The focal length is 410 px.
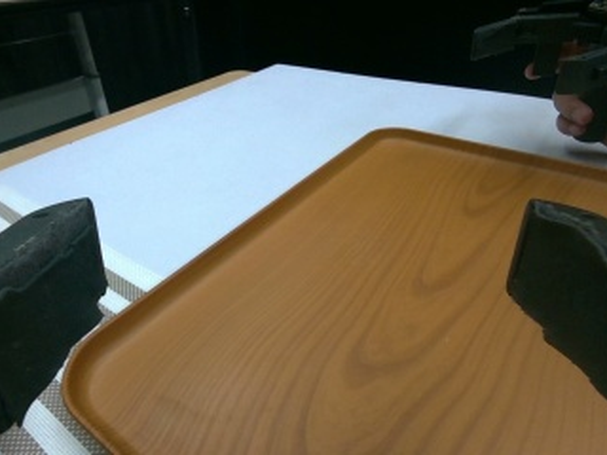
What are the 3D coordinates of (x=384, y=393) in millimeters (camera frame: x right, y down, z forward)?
(37, 77, 192)

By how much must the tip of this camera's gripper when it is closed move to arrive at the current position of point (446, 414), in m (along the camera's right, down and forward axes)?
(0.060, 0.080, 0.073)

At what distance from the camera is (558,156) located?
0.406m

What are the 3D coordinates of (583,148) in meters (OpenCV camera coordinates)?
(0.275, -0.078, 0.421)

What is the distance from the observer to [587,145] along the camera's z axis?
426 millimetres

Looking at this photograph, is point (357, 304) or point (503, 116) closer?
point (357, 304)

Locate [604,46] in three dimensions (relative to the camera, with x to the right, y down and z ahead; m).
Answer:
(0.215, -0.130, 0.308)

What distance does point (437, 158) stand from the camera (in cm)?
40.2

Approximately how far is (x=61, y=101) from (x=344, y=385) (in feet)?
5.434

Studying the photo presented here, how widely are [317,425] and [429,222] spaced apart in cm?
18.0

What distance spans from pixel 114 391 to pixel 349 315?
126 mm

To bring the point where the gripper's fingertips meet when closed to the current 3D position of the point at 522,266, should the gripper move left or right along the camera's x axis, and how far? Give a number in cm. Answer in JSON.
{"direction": "right", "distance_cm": 4.0}

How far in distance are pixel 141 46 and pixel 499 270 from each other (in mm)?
1687

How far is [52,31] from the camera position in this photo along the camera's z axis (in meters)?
1.364

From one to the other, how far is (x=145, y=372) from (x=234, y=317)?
5.4 centimetres

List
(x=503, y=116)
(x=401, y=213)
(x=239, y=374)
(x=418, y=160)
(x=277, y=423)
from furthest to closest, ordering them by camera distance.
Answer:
(x=503, y=116) → (x=418, y=160) → (x=401, y=213) → (x=239, y=374) → (x=277, y=423)

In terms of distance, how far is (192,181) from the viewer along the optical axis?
370 mm

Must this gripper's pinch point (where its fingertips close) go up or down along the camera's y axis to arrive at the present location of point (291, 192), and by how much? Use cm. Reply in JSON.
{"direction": "up", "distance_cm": 3.0}

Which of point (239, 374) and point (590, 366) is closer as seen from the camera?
point (590, 366)

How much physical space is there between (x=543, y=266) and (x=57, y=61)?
1737 mm

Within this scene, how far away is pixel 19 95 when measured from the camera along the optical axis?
1351mm

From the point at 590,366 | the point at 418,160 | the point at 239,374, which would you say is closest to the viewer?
the point at 590,366

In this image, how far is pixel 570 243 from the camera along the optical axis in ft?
0.239

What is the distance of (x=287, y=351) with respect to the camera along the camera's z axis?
0.211 meters

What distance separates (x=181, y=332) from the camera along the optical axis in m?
0.219

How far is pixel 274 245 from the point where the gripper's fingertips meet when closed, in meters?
0.174

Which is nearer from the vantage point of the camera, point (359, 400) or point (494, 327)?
point (359, 400)
